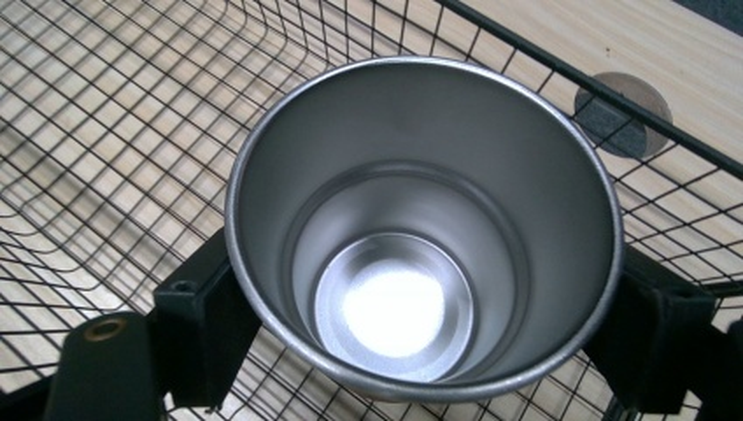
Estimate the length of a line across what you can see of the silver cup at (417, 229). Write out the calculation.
Physical size: about 7.2 cm
Edge pixels: (226, 229), (621, 229)
Apparent size = 621 - 226 = 395 px
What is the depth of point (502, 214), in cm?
10.0
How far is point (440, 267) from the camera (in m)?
0.13
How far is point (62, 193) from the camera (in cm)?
17.0
